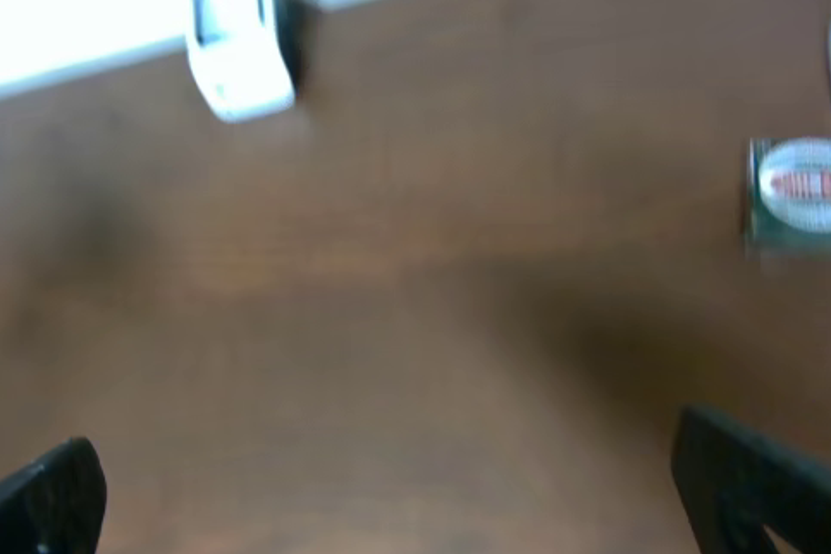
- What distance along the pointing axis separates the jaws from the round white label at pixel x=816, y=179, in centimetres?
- ~25.3 cm
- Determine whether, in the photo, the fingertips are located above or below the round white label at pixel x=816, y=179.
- Below
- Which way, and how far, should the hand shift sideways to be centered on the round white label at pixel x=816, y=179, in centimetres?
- Right: 26.5 cm
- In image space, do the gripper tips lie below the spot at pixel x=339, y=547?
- No
